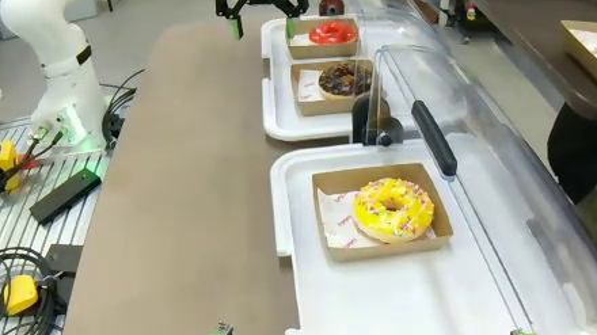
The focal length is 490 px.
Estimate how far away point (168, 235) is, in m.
0.582
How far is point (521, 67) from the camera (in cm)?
274.4
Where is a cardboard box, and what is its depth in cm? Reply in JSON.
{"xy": [354, 179], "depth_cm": 61.7}
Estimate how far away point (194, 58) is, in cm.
94.6
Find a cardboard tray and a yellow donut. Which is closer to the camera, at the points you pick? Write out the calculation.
Cardboard tray: pixel (330, 106), depth ≈ 75.1 cm
Yellow donut: pixel (394, 210), depth ≈ 57.0 cm
Compare the depths: 57.0 < 75.1
Answer: yellow donut
